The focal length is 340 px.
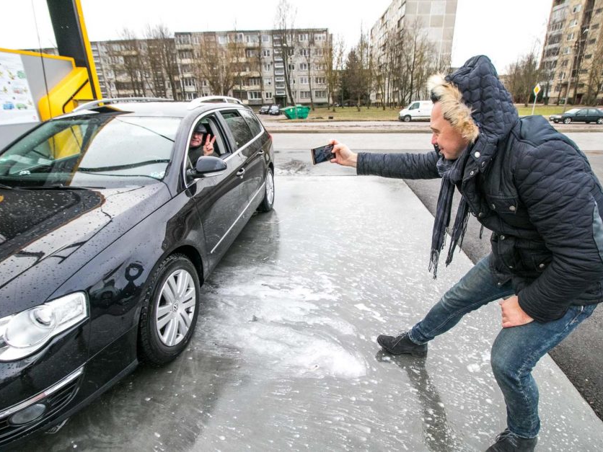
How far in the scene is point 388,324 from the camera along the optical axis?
2.50 m

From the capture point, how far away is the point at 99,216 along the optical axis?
6.05ft

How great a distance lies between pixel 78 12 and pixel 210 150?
4.68 metres

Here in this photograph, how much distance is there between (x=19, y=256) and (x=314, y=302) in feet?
6.30

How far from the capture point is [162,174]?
7.74ft

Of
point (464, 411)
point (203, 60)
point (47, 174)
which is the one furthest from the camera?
point (203, 60)

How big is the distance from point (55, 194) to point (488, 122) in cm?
247

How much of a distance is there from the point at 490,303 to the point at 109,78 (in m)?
68.8

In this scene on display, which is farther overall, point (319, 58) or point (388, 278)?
point (319, 58)

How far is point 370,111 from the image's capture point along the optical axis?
42391 millimetres

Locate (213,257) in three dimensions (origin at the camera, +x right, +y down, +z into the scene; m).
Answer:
(-0.71, 0.26, 2.72)

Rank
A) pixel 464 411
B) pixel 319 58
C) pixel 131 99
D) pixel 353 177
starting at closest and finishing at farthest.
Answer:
pixel 464 411 → pixel 131 99 → pixel 353 177 → pixel 319 58

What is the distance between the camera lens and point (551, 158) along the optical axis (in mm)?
1116

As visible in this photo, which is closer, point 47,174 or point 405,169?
point 405,169

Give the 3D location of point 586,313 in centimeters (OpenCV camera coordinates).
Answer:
(115, 36, 136)

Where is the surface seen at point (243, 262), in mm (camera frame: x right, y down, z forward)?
(-595, 370, 3440)

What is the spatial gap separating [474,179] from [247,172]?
275cm

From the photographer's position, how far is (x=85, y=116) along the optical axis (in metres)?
3.07

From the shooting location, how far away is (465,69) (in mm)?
1233

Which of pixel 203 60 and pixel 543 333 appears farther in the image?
pixel 203 60

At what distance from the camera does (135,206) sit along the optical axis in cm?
196

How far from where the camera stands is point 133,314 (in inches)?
67.9

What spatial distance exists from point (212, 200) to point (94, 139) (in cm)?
107
